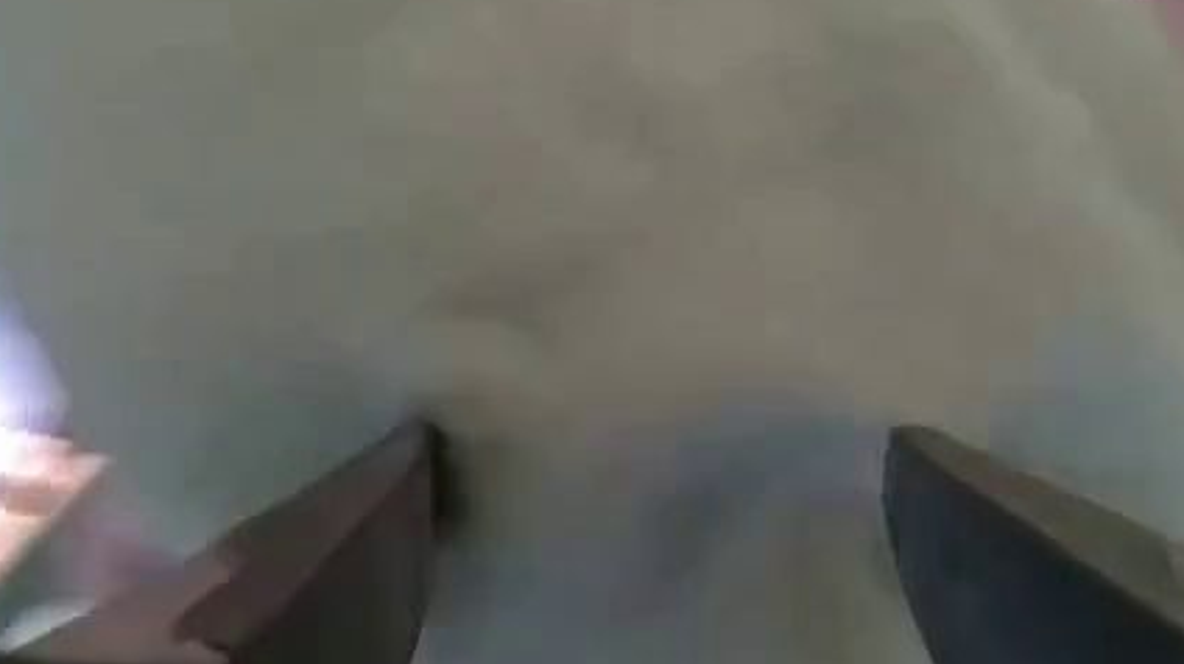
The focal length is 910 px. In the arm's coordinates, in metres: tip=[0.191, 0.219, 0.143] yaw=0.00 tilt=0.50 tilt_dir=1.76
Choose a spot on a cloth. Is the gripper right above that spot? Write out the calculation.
Cloth: pixel (626, 143)
Going straight down, the gripper lands at: (669, 474)
Offset right in the image ≈ -0.005 m
Offset up in the image ≈ 0.042 m
Image right, in the arm's axes = (cos(yaw), sin(yaw)) = (cos(0.00), sin(0.00)) = (1.000, 0.000)
Image up, in the arm's axes = (-sin(yaw), cos(yaw)) = (0.000, 1.000)
Move = offset right * image right + offset up * image up = -0.005 * (1.000, 0.000) + 0.042 * (0.000, 1.000) = (-0.005, 0.042) m
Goal = tip + move = (0.191, 0.219) + (-0.005, 0.042) = (0.186, 0.261) m
Distance to move = sqrt((-0.005)^2 + 0.042^2) = 0.042 m
Lined up (within 0.02 m)? 0.042 >= 0.02, so no
